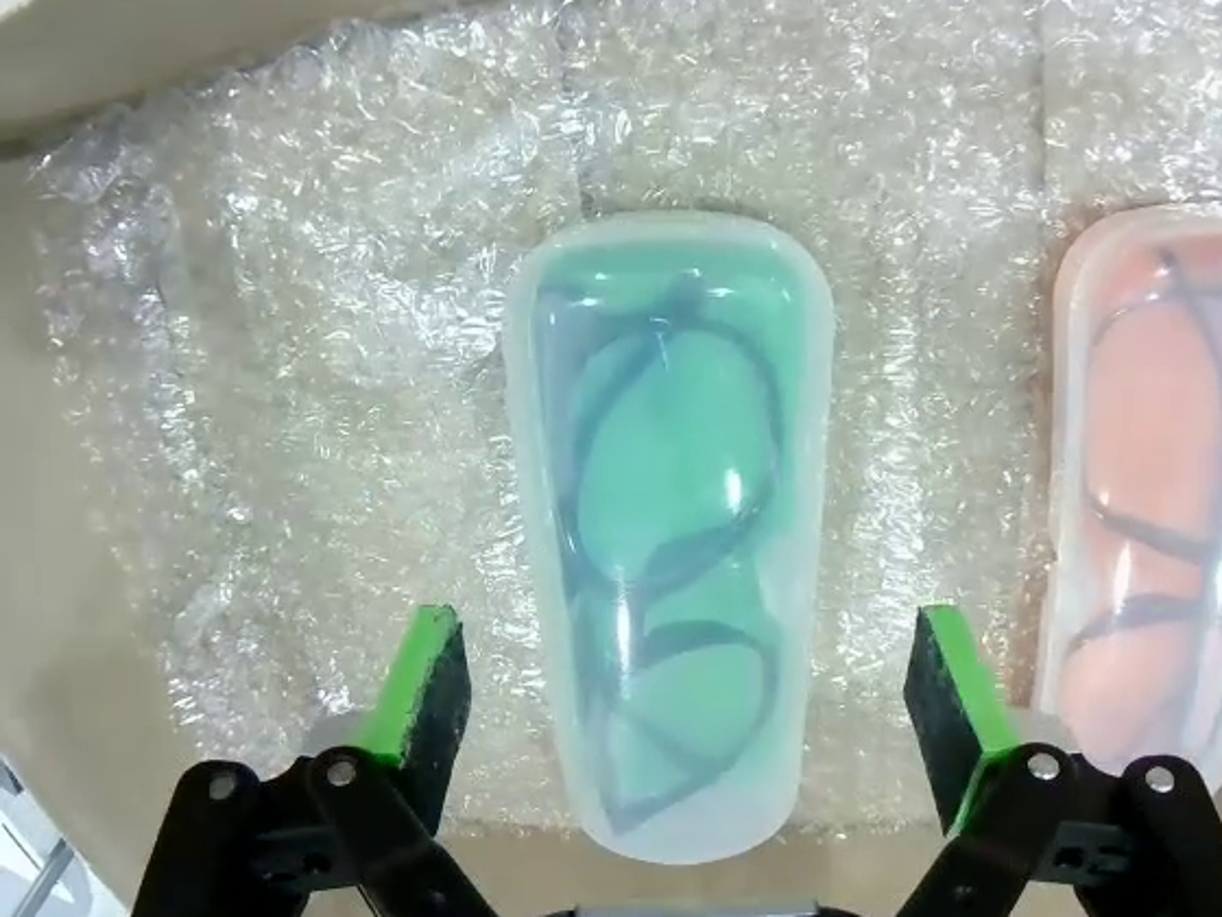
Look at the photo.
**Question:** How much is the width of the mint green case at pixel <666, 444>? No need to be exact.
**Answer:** 3 inches

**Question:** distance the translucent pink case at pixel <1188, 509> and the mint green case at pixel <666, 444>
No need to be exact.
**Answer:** 4 inches

